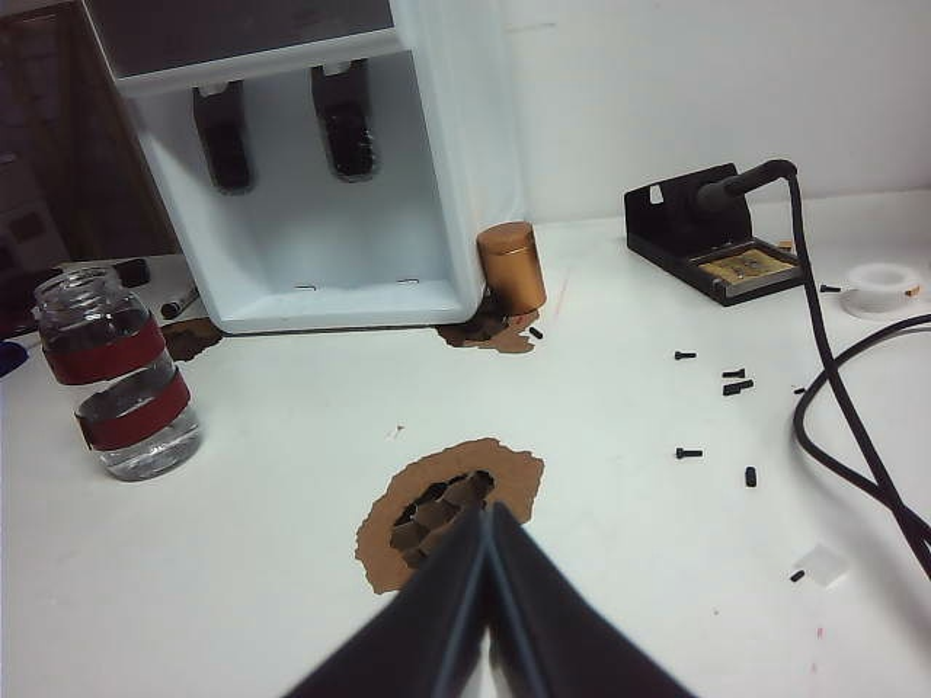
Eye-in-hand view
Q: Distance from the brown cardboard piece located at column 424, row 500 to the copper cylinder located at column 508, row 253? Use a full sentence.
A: Going straight from the copper cylinder located at column 508, row 253 to the brown cardboard piece located at column 424, row 500 covers 9.3 inches.
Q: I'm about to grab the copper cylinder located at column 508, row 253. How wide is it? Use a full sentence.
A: Measured across, the copper cylinder located at column 508, row 253 comes to 1.8 inches.
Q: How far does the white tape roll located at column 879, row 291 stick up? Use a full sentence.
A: As it sits, the white tape roll located at column 879, row 291 is 0.7 inches tall.
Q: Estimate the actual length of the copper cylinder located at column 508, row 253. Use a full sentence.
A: The real-world length of the copper cylinder located at column 508, row 253 comes to approximately 3.0 inches.
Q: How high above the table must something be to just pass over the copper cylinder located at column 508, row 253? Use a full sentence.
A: Measured up from the table, the highest point of the copper cylinder located at column 508, row 253 is at 2.5 inches.
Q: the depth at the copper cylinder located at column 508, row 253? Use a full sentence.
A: The copper cylinder located at column 508, row 253 appears at a camera distance of 21.0 inches.
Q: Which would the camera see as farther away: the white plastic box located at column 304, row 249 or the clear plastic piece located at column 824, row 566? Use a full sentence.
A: Ranking the white plastic box located at column 304, row 249 and the clear plastic piece located at column 824, row 566 by depth, the farther comes out as the white plastic box.
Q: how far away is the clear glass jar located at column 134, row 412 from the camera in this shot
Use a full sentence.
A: The z-distance from the camera to the clear glass jar located at column 134, row 412 is 16.1 inches.
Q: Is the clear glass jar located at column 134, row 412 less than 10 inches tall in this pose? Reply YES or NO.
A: YES.
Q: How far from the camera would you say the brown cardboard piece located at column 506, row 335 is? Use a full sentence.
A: The brown cardboard piece located at column 506, row 335 is at a depth of 20.8 inches.
